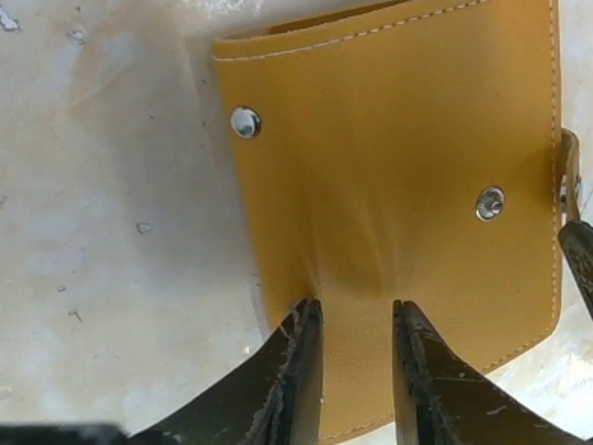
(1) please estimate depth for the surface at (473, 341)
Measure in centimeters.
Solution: Maybe 17.2 cm.
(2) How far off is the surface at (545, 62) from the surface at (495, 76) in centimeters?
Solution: 1.5 cm or so.
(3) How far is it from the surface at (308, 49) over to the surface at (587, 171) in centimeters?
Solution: It's about 11.6 cm.
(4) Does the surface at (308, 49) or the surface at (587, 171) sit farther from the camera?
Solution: Probably the surface at (587, 171).
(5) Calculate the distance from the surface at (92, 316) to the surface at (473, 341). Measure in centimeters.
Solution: Looks like 9.6 cm.
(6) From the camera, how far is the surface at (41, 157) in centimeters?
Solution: 12.6 cm or so.
